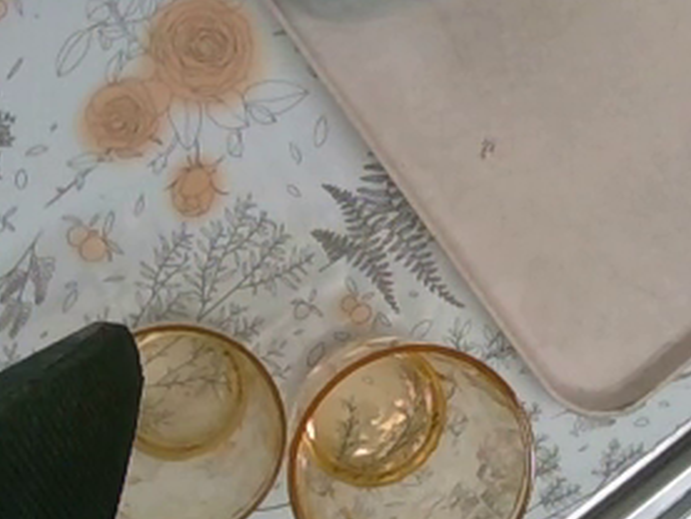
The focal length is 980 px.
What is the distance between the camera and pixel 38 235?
0.388 meters

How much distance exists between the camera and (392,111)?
1.314 feet

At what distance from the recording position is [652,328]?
42.5 cm

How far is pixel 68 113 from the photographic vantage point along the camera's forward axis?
38.6 centimetres

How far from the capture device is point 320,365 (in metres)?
0.399

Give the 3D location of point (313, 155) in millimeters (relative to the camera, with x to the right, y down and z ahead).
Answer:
(-13, -43, 401)

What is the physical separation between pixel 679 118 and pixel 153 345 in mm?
244

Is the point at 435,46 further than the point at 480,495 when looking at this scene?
Yes

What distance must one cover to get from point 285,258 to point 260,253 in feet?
0.034

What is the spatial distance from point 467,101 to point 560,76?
4.2cm

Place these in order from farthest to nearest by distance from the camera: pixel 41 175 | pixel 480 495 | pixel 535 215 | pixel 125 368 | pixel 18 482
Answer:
1. pixel 535 215
2. pixel 41 175
3. pixel 480 495
4. pixel 125 368
5. pixel 18 482

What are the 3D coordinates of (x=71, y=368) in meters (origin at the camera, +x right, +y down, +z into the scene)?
(-0.034, 0.014, 0.127)

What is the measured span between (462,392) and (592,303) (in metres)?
0.070

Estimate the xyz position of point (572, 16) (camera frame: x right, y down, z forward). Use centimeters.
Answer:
(9.7, -10.4, 40.8)

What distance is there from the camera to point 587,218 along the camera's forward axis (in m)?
0.416

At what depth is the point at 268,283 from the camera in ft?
1.320

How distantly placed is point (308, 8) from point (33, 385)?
298mm

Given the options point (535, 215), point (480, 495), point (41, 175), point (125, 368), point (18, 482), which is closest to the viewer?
point (18, 482)

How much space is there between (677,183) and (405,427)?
16.0 cm

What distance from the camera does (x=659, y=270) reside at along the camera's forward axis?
1.389ft

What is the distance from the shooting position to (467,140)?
0.406 m

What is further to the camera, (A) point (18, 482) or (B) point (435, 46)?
(B) point (435, 46)

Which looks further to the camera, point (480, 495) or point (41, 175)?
point (41, 175)
